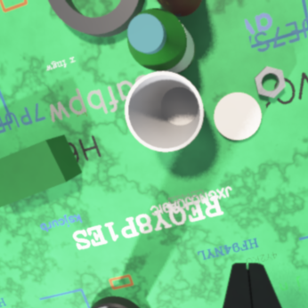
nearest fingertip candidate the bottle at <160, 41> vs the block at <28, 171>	The bottle.
